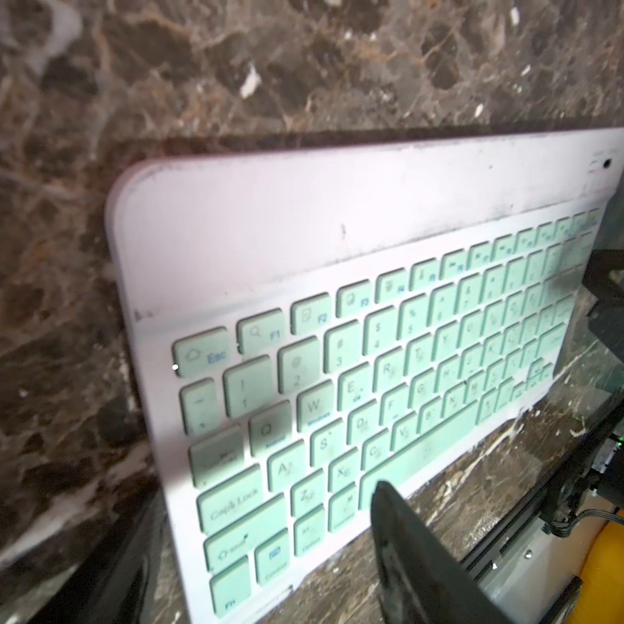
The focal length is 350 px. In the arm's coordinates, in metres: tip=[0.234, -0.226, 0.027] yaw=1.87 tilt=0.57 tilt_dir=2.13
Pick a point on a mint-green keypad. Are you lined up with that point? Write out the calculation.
Mint-green keypad: pixel (312, 310)
Where the gripper would land: (245, 474)
Offset right in the image ≈ 0.022 m
Offset up in the image ≈ 0.044 m
Image right, in the arm's axes = (cos(yaw), sin(yaw)) = (cos(1.87), sin(1.87)) = (-0.295, 0.956)
Image up, in the arm's axes = (-sin(yaw), cos(yaw)) = (-0.956, -0.295)
Move = offset right · image right + offset up · image up = 0.022 · (-0.295, 0.956) + 0.044 · (-0.956, -0.295) = (-0.049, 0.008) m
Goal = tip + move = (0.234, -0.226) + (-0.049, 0.008) = (0.185, -0.218) m
Length of the move = √((-0.049)² + 0.008²) = 0.050 m
Lined up (within 0.02 m)? 0.050 ≥ 0.02, so no
